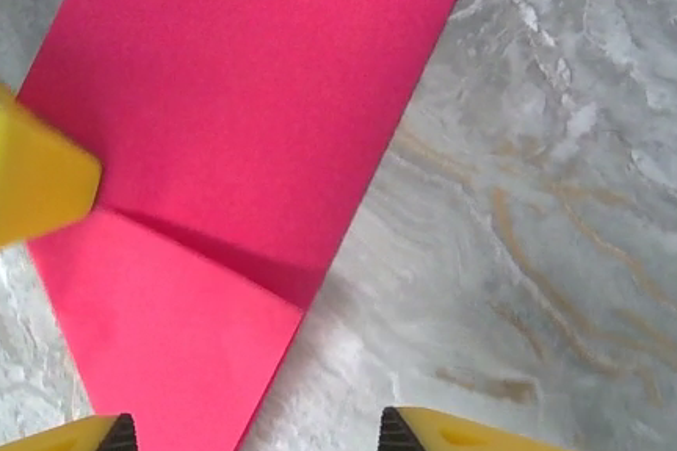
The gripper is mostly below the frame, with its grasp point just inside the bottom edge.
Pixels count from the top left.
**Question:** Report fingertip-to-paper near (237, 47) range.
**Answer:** about 11.5 centimetres

